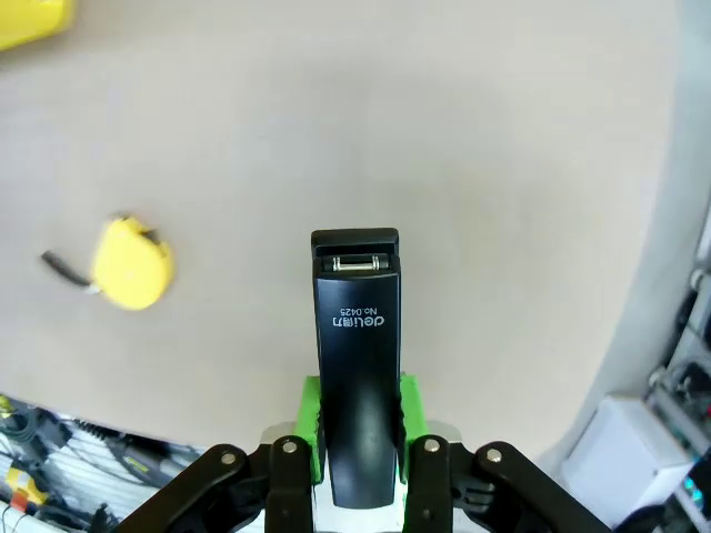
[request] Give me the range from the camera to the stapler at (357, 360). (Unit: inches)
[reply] Around 5 inches
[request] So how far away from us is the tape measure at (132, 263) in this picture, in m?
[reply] Around 0.26 metres
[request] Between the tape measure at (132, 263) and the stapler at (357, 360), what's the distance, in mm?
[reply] Around 211 millimetres
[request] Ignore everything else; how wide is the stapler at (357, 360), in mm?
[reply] Around 24 millimetres
